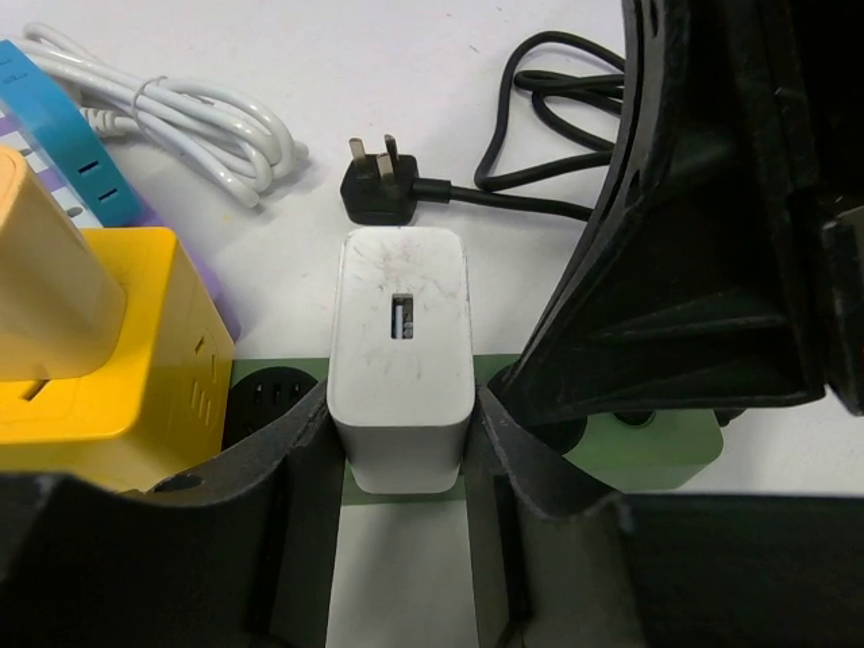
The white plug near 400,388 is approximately 3 cm in width.
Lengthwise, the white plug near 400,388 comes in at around 7 cm.
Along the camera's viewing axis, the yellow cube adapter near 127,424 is 11 cm out.
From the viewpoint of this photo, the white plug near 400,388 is 11 cm away.
